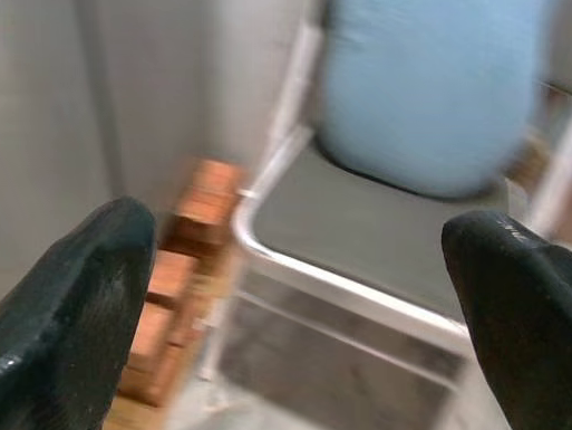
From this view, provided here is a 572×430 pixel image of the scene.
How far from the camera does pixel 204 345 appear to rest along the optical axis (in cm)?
91.9

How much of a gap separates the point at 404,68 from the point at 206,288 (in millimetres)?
616

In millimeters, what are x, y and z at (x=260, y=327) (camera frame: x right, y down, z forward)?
(-56, 236, 957)

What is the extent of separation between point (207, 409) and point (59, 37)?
68.7 centimetres

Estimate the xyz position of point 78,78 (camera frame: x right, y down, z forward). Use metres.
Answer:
(-0.202, -0.133, 0.422)

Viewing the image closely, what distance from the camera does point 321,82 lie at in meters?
0.725

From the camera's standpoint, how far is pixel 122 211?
9.0cm

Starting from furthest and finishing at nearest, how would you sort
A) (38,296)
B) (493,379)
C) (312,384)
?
1. (312,384)
2. (493,379)
3. (38,296)

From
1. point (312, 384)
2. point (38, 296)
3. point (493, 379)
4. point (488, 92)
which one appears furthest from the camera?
point (312, 384)

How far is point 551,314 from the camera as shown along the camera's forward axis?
70 millimetres

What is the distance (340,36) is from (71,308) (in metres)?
0.665

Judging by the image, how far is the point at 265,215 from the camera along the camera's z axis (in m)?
0.625

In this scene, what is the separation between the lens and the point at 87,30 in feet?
1.352

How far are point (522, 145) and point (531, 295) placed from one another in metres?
0.613

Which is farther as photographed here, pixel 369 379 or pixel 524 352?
pixel 369 379

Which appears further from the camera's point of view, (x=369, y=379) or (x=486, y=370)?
(x=369, y=379)

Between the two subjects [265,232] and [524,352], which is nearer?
[524,352]

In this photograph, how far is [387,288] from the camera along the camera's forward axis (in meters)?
0.555

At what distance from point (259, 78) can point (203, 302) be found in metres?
0.481

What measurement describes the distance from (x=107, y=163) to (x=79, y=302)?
502mm

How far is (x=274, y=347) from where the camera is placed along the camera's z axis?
93.1cm

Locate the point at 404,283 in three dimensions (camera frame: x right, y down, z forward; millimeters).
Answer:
(144, 83, 565)

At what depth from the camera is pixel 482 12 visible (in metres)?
0.565
